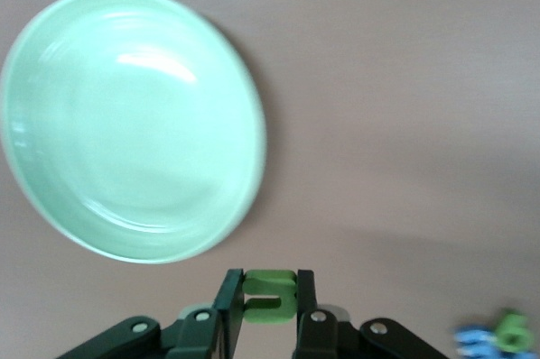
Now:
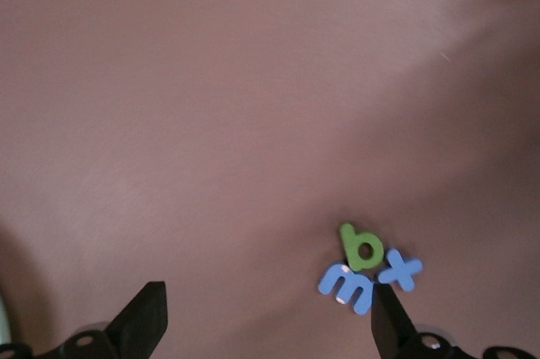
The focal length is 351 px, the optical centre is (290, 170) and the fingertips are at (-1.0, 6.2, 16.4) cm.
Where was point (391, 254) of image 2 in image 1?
[529, 356]
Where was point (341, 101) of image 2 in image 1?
out of view
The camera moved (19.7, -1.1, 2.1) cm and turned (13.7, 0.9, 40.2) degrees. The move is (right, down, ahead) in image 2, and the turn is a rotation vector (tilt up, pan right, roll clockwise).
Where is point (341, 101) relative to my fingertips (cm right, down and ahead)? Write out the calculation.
Same point in image 1: out of view, so can't triangulate
Estimated depth ≈ 23.2 cm
Right of the camera = (x - centre x) * depth / focal length = (341 - 290) * 23.2 / 351 = 3.4 cm
Down from the camera = (y - centre y) * depth / focal length = (101 - 170) * 23.2 / 351 = -4.6 cm
From the fingertips = (right, down, depth) - fingertips = (3.4, -4.6, 23.2) - (-1.0, 6.2, 16.4) = (4.4, -10.8, 6.8) cm
Between the fingers? no
